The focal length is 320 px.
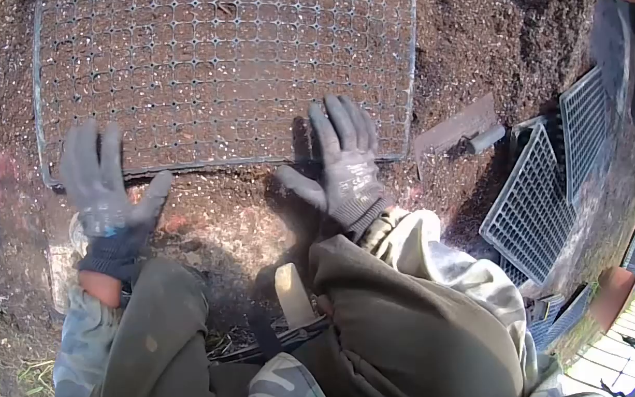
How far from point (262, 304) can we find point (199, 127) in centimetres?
32.9

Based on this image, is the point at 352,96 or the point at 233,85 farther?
the point at 352,96

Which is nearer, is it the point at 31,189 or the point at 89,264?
the point at 89,264

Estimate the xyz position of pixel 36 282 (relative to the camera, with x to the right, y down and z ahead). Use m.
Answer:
(-0.476, 0.132, 0.370)

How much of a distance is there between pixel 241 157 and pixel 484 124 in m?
0.49

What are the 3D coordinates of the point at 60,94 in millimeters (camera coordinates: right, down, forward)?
(-306, -139, 280)

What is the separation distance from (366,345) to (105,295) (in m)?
0.28

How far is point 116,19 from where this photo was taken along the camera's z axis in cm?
28.1

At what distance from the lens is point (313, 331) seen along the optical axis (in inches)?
15.33

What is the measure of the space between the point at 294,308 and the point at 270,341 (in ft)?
0.19

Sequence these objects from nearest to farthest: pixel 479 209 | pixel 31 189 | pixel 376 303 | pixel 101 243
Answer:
pixel 376 303
pixel 101 243
pixel 31 189
pixel 479 209

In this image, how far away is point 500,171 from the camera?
62.6 centimetres

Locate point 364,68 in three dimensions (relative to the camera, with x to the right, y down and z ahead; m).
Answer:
(0.068, -0.182, 0.418)

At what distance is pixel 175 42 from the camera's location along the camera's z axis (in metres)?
0.32

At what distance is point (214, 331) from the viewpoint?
1.718 feet

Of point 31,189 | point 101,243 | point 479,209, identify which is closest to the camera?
point 101,243

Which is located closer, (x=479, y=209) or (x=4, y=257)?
(x=4, y=257)

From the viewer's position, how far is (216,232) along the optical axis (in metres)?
0.47

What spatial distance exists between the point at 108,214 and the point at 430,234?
384mm

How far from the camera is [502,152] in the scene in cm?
61.2

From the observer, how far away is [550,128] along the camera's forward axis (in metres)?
0.62

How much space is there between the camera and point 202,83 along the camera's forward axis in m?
0.35

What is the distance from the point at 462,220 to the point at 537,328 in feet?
2.96
